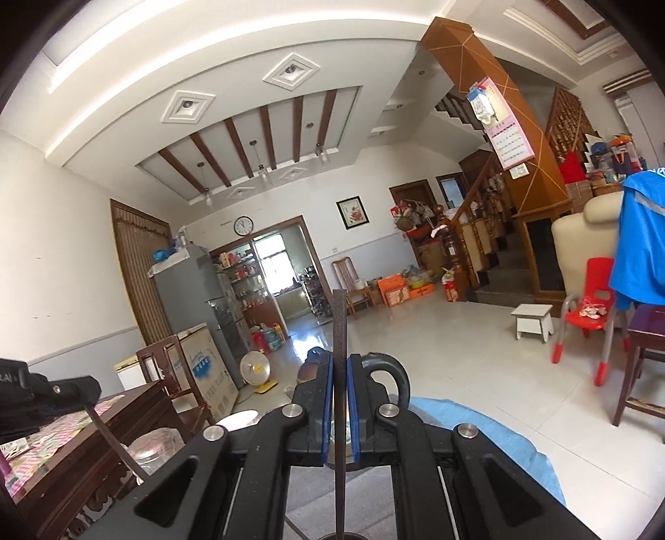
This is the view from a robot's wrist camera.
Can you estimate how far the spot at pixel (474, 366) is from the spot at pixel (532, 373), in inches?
About 18.0 inches
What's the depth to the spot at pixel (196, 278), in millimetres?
About 2592 millimetres
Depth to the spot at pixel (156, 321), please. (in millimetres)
About 2337 millimetres
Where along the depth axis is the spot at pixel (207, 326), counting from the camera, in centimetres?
About 262.1 centimetres
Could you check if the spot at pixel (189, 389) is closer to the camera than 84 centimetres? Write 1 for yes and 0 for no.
0
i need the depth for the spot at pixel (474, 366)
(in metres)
About 1.535 metres
